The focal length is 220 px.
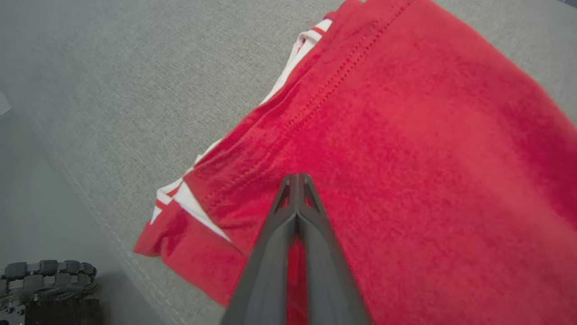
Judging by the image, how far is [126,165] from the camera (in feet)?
0.472

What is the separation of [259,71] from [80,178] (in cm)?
14.6

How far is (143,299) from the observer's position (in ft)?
0.400

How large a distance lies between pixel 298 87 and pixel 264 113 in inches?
0.87

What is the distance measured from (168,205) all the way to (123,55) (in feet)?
0.472

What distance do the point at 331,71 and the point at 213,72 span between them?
0.294 ft

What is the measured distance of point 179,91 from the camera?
156mm

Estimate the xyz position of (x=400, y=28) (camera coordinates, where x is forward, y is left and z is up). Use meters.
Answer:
(0.110, -0.057, 0.067)

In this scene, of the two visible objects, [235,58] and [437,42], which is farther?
[235,58]

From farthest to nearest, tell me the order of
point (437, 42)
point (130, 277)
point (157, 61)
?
point (157, 61), point (130, 277), point (437, 42)

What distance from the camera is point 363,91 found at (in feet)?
0.363

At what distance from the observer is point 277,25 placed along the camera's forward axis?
6.94 inches

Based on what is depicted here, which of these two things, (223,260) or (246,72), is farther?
(246,72)

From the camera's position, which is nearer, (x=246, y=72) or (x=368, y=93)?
(x=368, y=93)

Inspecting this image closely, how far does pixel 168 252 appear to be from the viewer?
116mm

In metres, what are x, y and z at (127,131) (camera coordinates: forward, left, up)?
(0.152, 0.111, 0.021)

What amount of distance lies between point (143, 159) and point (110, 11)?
0.173m

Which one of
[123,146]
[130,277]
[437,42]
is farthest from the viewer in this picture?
[123,146]

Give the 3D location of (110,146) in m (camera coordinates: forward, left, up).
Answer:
(0.151, 0.123, 0.011)

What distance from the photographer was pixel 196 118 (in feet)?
0.480

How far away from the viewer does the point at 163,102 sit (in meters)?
0.155

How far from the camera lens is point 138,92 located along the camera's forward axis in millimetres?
161

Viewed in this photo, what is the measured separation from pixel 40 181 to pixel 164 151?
112 millimetres
